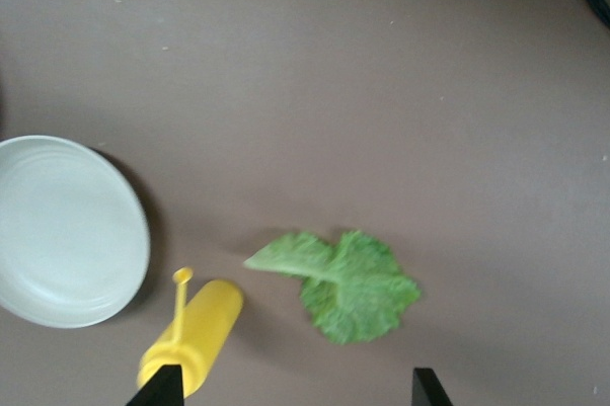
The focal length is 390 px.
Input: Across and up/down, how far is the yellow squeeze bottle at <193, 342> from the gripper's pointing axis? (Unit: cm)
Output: Left 9.0 centimetres, down 3.8 centimetres
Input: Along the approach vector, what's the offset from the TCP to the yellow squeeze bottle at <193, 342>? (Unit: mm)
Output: 130 millimetres
